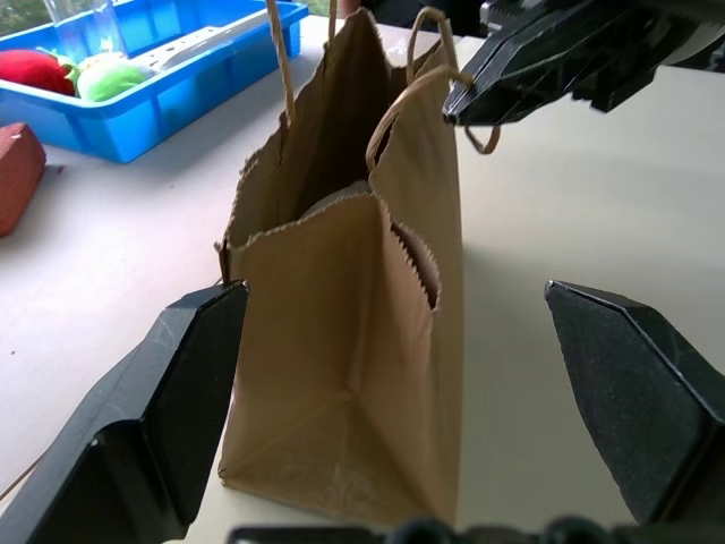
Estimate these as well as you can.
**What distance is point (100, 247) from the camera at?**
12.7 inches, roughly.

**What distance is point (638, 349) from the camera at?**
2.9 inches, roughly.

**What distance is point (331, 231) from the camera at?**
4.8 inches, roughly.

**What distance is point (54, 133) from the camera at?**
15.7 inches, roughly.

**What distance is point (676, 444) from the camera at?**
2.5 inches, roughly.

**What distance is point (673, 397) from the camera at?**
2.5 inches, roughly.

**At what distance from the camera does point (418, 477) appear?**
6.6 inches, roughly.

**how far is it point (331, 231) to point (54, 133)**
Somewhere around 15.8 inches.

